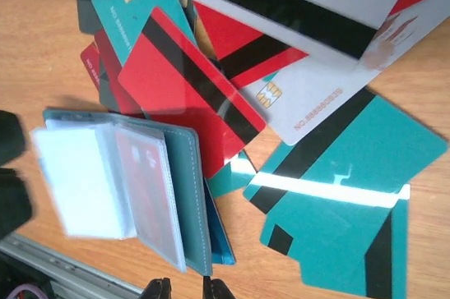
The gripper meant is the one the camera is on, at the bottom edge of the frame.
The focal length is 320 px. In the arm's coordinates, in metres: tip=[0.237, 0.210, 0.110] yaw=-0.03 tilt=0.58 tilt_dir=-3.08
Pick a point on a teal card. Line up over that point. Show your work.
Teal card: at (123, 6)
Going straight down, the gripper lands at: (292, 168)
Error right in the image ≈ -0.103 m
Error up in the image ≈ 0.075 m
Image right, in the arm's axes = (cos(yaw), sin(yaw)) = (cos(-0.03), sin(-0.03)) = (1.000, -0.030)
Image up, in the arm's axes = (-sin(yaw), cos(yaw)) = (0.030, 1.000)
Move = error right × image right + error up × image up = -0.103 × (1.000, -0.030) + 0.075 × (0.030, 1.000) = (-0.101, 0.078) m
Target = tip + move = (0.237, 0.210) + (-0.101, 0.078) = (0.136, 0.288) m
Distance to move = √((-0.101)² + 0.078²) = 0.128 m
Lined up to begin with (within 0.02 m)? 0.128 ≥ 0.02, so no
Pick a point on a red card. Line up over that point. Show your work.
Red card: at (167, 74)
Going straight down, the gripper lands at: (292, 168)
Error right in the image ≈ -0.074 m
Error up in the image ≈ 0.042 m
Image right, in the arm's axes = (cos(yaw), sin(yaw)) = (cos(-0.03), sin(-0.03)) = (1.000, -0.030)
Image up, in the arm's axes = (-sin(yaw), cos(yaw)) = (0.030, 1.000)
Move = error right × image right + error up × image up = -0.074 × (1.000, -0.030) + 0.042 × (0.030, 1.000) = (-0.073, 0.044) m
Target = tip + move = (0.237, 0.210) + (-0.073, 0.044) = (0.164, 0.254) m
Distance to move = √((-0.073)² + 0.044²) = 0.085 m
Lined up to begin with (within 0.02 m)? 0.085 ≥ 0.02, so no
